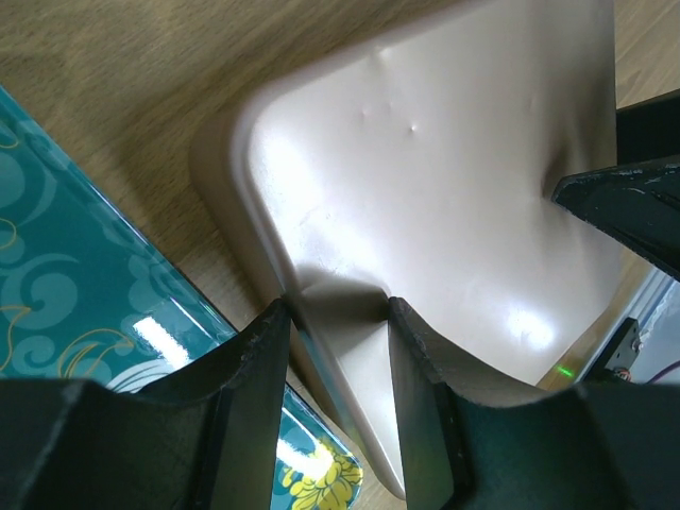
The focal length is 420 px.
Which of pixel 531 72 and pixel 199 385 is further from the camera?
pixel 531 72

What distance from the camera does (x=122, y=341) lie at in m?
0.155

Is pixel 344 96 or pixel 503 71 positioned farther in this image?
pixel 503 71

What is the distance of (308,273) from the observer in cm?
13.4

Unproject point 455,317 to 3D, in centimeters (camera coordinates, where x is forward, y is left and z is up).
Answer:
(17.3, -4.7, -2.5)

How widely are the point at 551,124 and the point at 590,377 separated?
0.362m

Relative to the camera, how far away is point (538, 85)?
6.67 inches

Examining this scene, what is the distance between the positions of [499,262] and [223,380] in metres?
0.139

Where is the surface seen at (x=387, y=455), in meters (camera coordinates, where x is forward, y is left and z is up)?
(0.168, -0.018, -0.080)

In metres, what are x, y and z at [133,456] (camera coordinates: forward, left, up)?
(0.044, 0.023, -0.021)

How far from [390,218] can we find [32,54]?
0.122 meters

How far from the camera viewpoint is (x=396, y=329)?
0.123 metres

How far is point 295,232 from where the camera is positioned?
12.9cm

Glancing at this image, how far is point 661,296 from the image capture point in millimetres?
525

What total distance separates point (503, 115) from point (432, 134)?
3.7 centimetres

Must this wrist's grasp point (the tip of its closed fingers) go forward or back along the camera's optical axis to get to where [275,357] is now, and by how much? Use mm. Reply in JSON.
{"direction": "back", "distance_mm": 37}

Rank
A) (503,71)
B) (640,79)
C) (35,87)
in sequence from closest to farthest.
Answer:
1. (35,87)
2. (503,71)
3. (640,79)

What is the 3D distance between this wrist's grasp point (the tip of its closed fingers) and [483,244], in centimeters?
6.9

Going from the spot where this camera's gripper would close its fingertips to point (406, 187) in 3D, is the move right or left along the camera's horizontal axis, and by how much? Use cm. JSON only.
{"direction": "right", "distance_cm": 2.4}

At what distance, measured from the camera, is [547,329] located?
8.27 inches

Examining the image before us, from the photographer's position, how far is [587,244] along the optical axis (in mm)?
216

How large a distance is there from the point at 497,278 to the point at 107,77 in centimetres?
16.7

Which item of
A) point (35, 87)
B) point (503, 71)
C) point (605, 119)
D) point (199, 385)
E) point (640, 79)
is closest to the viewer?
point (199, 385)

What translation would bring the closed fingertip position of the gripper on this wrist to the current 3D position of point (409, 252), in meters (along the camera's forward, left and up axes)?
(0.005, -0.026, 0.020)

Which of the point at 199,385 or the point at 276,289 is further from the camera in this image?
the point at 276,289

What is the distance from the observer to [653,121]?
225 millimetres

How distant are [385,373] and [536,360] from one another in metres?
0.095
